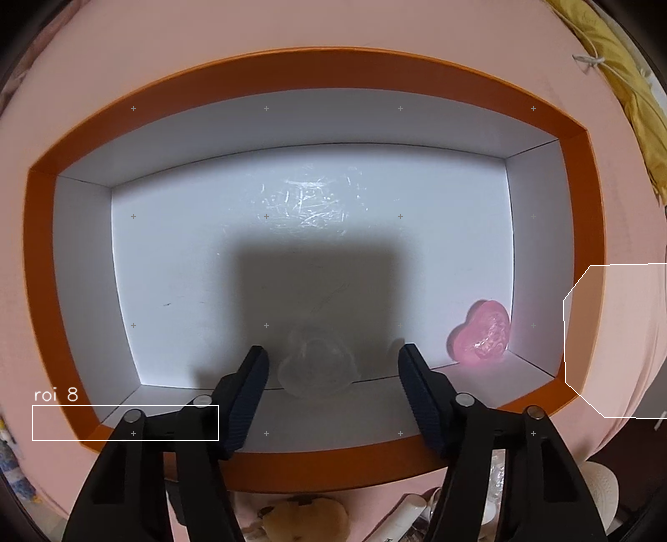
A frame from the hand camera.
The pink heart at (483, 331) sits 13 cm from the camera.
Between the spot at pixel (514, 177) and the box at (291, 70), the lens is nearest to the box at (291, 70).
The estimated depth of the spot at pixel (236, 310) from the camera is 12 cm.
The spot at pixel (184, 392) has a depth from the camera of 12 cm.
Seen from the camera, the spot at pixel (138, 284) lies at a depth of 11 cm.
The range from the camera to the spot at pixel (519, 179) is 11 cm.
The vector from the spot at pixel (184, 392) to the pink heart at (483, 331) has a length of 17 cm.
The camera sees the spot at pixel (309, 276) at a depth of 12 cm.
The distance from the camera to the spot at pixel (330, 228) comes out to 12 cm.
